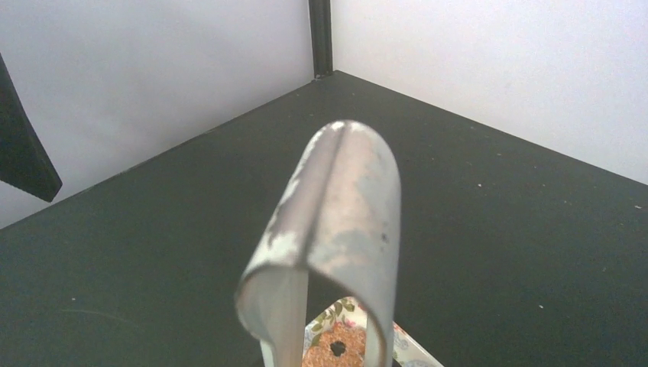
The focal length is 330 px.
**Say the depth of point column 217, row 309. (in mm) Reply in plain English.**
From the viewpoint of this photo, point column 217, row 309 is 288 mm away.

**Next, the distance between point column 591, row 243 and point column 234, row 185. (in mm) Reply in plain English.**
The direct distance between point column 591, row 243 and point column 234, row 185 works out to 384 mm.

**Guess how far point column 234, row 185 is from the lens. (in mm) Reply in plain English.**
The depth of point column 234, row 185 is 411 mm.

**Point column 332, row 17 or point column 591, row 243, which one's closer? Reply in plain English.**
Comparing how far point column 591, row 243 and point column 332, row 17 are from the camera, the nearer is point column 591, row 243.

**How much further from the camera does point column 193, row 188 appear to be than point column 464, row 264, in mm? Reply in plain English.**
Relative to the camera, point column 193, row 188 is deeper than point column 464, row 264 by 106 mm.

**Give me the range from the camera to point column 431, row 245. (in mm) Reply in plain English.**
Along the camera's viewing axis, point column 431, row 245 is 325 mm out.

